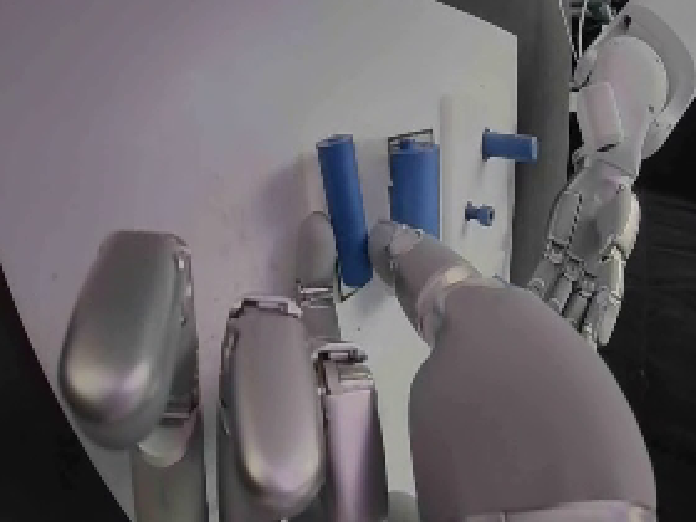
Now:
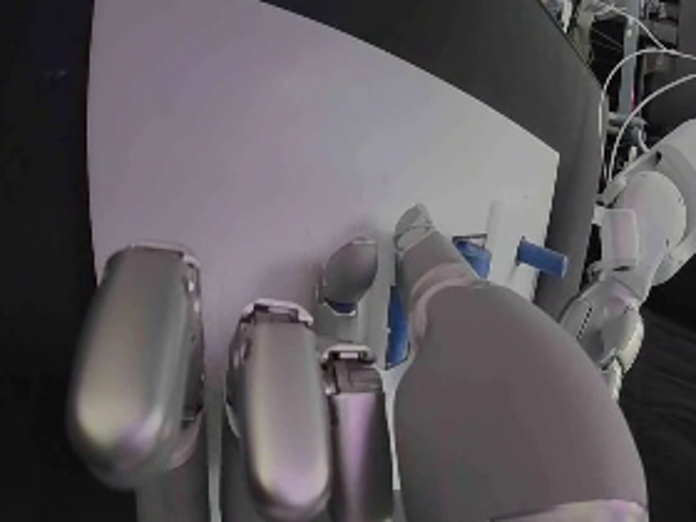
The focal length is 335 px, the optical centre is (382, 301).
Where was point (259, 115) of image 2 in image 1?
[152, 73]
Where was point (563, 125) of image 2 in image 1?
[515, 4]
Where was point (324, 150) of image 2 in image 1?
[230, 85]
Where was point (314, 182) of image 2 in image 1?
[226, 121]
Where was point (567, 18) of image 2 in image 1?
out of view
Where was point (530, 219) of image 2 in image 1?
[492, 108]
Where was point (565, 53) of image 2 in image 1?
out of view
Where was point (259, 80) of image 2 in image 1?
[145, 39]
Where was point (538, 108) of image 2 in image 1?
out of view
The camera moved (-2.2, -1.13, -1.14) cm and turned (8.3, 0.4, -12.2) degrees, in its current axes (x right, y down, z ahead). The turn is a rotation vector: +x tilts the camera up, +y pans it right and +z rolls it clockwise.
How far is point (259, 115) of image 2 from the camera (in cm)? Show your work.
In image 1: (152, 73)
Lens distortion: too large to triangulate
Depth: about 11.0 cm
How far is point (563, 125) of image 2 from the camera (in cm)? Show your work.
In image 1: (515, 4)
Lens distortion: too large to triangulate
Depth: about 35.0 cm
